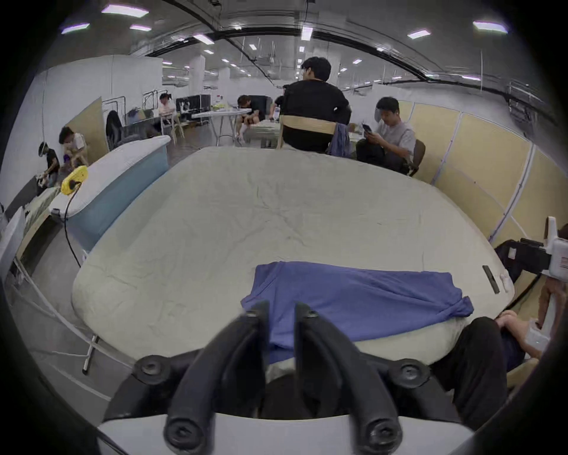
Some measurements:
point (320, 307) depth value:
264mm
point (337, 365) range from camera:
53mm
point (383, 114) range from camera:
1125mm
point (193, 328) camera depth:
233mm
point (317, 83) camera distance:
919mm
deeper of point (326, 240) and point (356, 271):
Point (326, 240)
